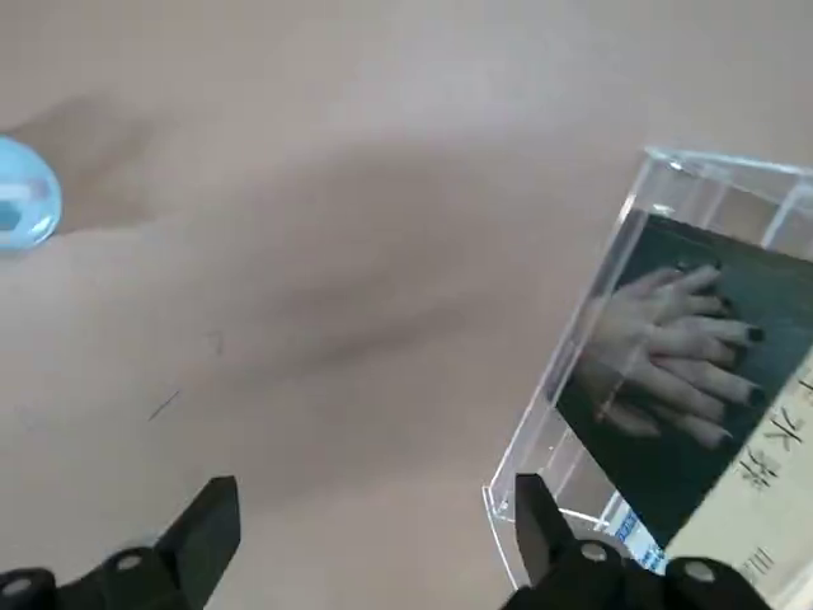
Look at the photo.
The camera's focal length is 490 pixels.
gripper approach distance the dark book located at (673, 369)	13.8 centimetres
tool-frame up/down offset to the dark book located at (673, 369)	Up by 0.2 centimetres
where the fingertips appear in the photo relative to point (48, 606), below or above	Above
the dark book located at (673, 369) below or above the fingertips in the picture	Above
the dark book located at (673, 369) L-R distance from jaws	Right by 16.7 centimetres
